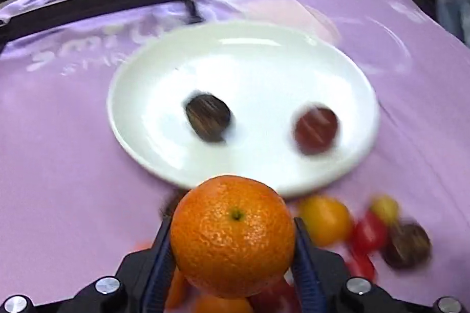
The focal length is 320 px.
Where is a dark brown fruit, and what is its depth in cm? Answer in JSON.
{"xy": [209, 118], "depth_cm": 25.1}
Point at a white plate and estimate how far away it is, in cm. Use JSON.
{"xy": [244, 53], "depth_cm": 36.4}
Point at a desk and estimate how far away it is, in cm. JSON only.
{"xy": [6, 181], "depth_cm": 24.7}
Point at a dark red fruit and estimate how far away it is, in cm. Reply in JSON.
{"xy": [316, 130], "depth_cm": 24.3}
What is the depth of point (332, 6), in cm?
45.6
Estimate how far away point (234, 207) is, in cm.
9.8
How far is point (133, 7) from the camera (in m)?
0.424
